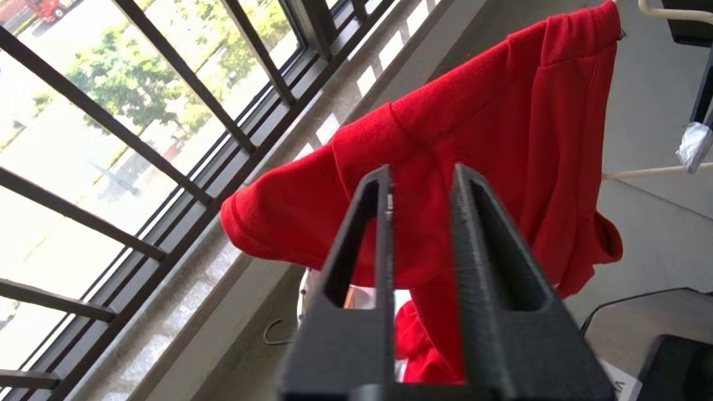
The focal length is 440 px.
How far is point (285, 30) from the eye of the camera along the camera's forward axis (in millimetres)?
932

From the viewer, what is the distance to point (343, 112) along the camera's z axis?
3.191 ft

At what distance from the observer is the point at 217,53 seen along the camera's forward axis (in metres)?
0.797

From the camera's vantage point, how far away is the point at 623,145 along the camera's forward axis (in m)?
1.046

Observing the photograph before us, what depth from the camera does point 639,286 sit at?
919 millimetres

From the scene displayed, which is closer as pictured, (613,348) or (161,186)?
(613,348)

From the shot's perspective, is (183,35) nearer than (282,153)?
Yes

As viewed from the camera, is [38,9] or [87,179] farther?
[87,179]

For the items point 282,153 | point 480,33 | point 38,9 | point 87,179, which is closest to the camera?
point 38,9

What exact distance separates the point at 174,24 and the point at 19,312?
1.735ft

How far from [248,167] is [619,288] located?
828 mm

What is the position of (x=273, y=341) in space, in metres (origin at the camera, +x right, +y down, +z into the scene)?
(-0.189, 0.322, 1.026)

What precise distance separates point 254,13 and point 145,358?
667 mm

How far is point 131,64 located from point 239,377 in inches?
27.65

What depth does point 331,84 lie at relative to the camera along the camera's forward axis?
1002mm

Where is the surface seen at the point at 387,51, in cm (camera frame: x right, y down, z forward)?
(7.5, -35.1, 103.0)

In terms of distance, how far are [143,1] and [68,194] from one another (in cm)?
31.5

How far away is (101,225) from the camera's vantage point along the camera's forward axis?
2.406 feet

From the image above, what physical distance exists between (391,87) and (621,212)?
2.018 feet

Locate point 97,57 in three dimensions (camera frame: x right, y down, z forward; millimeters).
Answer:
(-367, -203, 646)

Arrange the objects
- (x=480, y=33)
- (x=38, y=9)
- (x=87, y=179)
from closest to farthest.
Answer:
1. (x=38, y=9)
2. (x=87, y=179)
3. (x=480, y=33)

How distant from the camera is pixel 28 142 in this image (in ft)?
2.061

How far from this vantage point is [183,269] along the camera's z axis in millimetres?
876
